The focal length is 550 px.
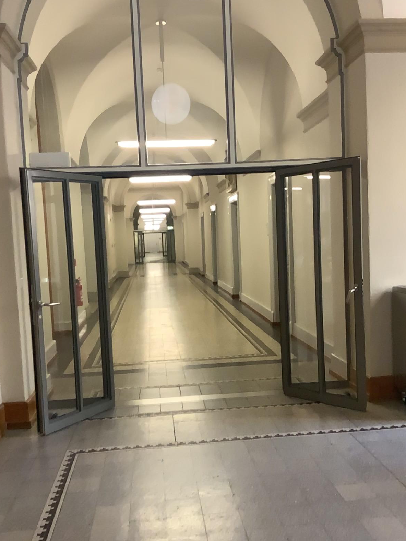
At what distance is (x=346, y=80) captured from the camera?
193 inches

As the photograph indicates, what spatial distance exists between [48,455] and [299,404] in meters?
2.13

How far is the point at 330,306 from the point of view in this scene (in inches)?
187

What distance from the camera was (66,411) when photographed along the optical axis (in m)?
4.65

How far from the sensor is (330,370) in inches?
189

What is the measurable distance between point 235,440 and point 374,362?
153 centimetres

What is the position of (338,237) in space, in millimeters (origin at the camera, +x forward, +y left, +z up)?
(4645, -1145, 282)

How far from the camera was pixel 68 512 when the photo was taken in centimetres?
305

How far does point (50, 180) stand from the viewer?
14.7 ft

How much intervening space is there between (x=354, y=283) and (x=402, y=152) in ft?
4.15

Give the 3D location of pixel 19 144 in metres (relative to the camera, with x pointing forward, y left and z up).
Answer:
(4.59, 1.54, 1.05)

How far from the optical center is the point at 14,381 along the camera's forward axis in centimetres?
460

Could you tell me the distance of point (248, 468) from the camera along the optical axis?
352cm

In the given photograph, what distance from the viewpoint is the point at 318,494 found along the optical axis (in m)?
3.13

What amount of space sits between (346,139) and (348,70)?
61 centimetres

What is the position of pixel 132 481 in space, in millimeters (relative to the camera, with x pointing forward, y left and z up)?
(3403, 437, -1316)
